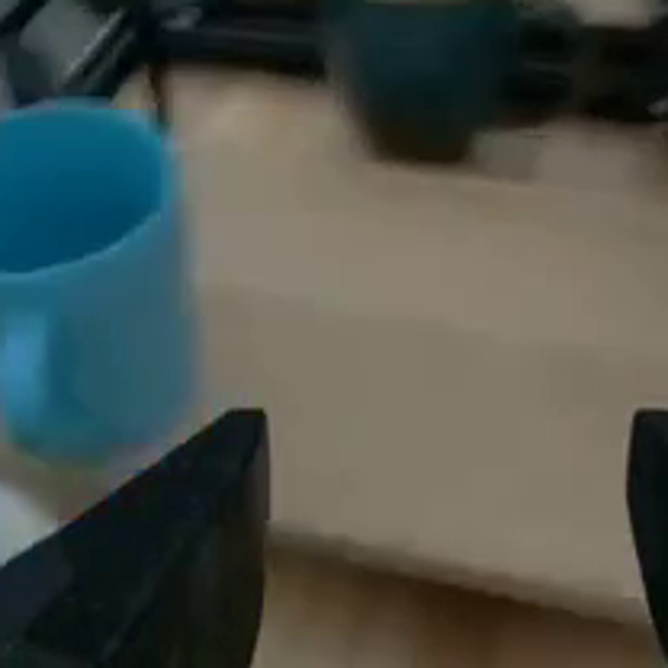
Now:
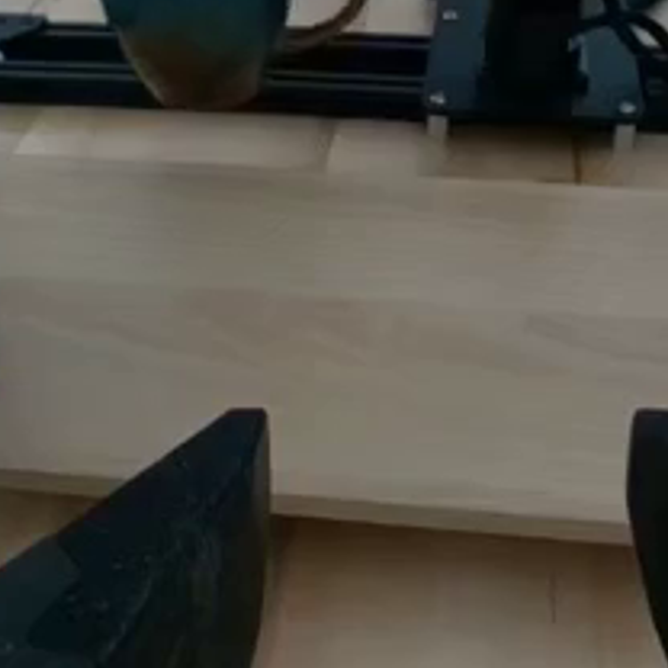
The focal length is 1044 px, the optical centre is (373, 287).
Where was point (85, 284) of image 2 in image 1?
[293, 299]
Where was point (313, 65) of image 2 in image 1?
[522, 50]
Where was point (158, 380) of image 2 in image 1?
[374, 422]
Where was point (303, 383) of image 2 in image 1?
[530, 443]
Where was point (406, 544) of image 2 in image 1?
[626, 627]
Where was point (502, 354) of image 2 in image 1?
out of view
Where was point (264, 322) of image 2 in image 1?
[486, 365]
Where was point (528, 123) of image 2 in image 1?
out of view
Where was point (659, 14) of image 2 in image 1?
out of view
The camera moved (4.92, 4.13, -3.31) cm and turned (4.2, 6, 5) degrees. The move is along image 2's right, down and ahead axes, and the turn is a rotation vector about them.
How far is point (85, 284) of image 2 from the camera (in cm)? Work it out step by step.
Same point in image 1: (293, 299)
Lens distortion: small
With the camera's turn undone = (293, 299) rotated by (-4.2, -6, -5) degrees = (186, 388)
Disparity in y = 388 - 284 = 104 px
Pixels from centre = 388 - 287 = 101 px
Depth = (focal length * move down - pixels from centre * move ahead) / disparity = (1044 * 4.13 - 101 * (-3.31)) / 104 = (4311.72 - (-334.31)) / 104 = 4646.03 / 104 = 44.7 cm
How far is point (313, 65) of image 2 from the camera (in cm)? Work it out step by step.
Same point in image 1: (522, 50)
Lens distortion: small
With the camera's turn undone = (522, 50) rotated by (-4.2, -6, -5) degrees = (393, 124)
Disparity in x = 393 - 313 = 80 px
Pixels from centre = 393 - 373 = 20 px
Depth = (focal length * move right - pixels from centre * move ahead) / disparity = (1044 * 4.92 - 20 * (-3.31)) / 80 = (5136.48 - (-66.2)) / 80 = 5202.68 / 80 = 65.0 cm
